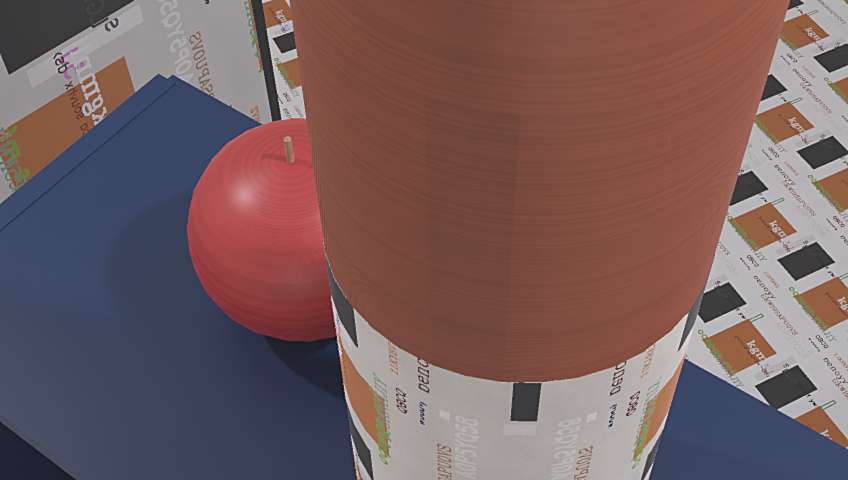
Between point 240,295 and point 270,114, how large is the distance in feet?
1.648

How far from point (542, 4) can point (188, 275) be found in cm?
30.2

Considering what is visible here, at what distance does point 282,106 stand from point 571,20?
2.090m

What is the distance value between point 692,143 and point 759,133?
206.2 cm

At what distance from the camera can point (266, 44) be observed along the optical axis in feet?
2.698

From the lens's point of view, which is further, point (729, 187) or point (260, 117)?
point (260, 117)

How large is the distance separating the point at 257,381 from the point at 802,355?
1.599m

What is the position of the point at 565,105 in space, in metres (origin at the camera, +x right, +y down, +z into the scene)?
(0.021, -0.020, 0.173)

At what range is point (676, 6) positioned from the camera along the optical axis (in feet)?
0.560

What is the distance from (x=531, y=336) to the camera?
22.2 centimetres

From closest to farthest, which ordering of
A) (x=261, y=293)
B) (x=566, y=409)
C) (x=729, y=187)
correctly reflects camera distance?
(x=729, y=187), (x=566, y=409), (x=261, y=293)

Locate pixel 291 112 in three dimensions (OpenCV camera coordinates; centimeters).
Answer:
(-25.2, -24.3, 221.5)

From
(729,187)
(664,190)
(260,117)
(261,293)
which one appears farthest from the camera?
(260,117)

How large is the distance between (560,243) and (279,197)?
7.50 inches

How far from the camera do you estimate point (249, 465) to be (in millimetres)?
396

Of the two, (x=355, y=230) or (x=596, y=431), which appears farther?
(x=596, y=431)

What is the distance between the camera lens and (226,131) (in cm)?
49.1

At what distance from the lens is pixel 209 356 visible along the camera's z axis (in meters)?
0.423

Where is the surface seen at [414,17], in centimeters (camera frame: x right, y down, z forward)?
(-0.1, -3.3, 17.3)

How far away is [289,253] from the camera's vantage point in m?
0.373

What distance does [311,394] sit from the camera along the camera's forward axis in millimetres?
412

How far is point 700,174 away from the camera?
0.652ft
